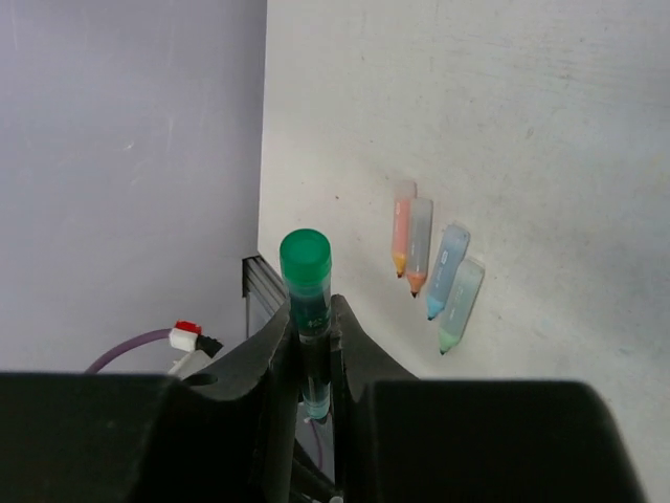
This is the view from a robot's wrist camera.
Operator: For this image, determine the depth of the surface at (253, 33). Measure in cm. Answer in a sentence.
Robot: The z-distance from the camera to the surface at (253, 33) is 67.6 centimetres.
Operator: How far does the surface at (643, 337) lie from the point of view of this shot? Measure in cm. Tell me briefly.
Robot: The surface at (643, 337) sits 25.9 centimetres from the camera.
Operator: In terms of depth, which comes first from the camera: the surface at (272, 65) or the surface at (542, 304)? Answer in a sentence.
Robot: Comparing the surface at (272, 65) with the surface at (542, 304), the nearer to the camera is the surface at (542, 304).
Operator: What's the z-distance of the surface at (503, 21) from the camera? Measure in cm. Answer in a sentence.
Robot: Relative to the camera, the surface at (503, 21) sits at a depth of 30.4 centimetres.
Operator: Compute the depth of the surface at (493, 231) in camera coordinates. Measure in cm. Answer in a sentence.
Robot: In this image, the depth of the surface at (493, 231) is roughly 34.3 centimetres.
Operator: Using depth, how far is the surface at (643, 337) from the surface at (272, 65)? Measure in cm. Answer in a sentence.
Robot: The surface at (643, 337) and the surface at (272, 65) are 59.7 centimetres apart.
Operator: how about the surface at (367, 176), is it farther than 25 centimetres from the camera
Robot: Yes.
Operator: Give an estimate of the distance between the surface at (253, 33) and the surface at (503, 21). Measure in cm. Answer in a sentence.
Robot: In the real scene, the surface at (253, 33) and the surface at (503, 21) are separated by 49.4 centimetres, point to point.
